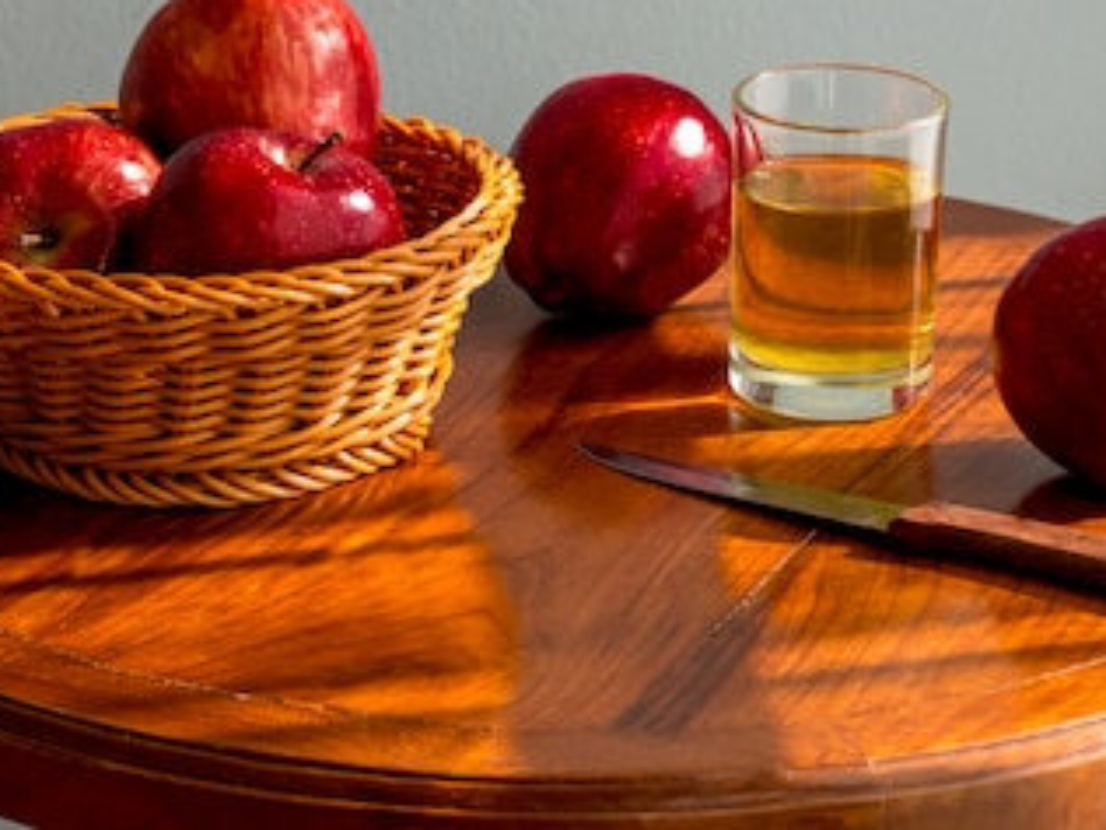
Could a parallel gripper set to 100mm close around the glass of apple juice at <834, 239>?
yes
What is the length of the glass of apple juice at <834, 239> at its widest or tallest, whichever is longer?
103mm
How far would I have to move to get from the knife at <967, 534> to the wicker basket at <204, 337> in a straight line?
211mm
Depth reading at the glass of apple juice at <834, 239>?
1180mm
